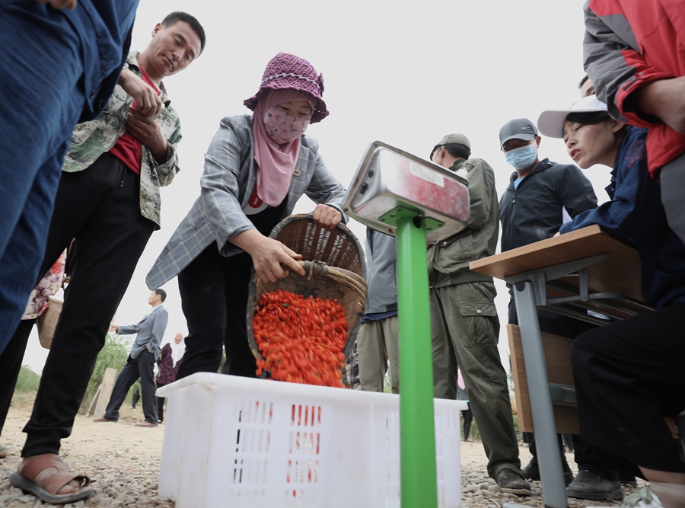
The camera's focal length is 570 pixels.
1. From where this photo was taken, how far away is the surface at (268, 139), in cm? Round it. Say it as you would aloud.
two hundred four centimetres
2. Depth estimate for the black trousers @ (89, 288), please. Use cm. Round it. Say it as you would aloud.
one hundred sixty-two centimetres
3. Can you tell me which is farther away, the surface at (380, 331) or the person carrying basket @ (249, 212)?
the surface at (380, 331)
